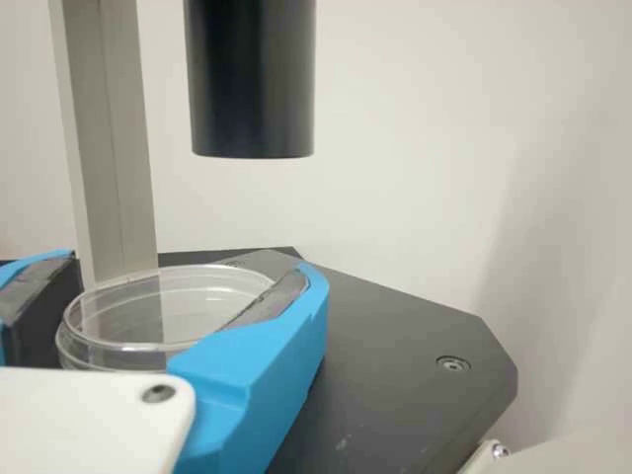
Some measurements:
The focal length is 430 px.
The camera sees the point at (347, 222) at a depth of 797 mm.
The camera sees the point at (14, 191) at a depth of 867 mm.
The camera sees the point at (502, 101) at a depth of 541 mm.
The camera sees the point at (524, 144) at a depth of 520 mm.
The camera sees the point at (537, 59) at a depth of 504 mm.
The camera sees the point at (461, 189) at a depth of 598 mm.
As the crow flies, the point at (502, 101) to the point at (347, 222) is 342 mm.
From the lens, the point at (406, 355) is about 131 mm away.
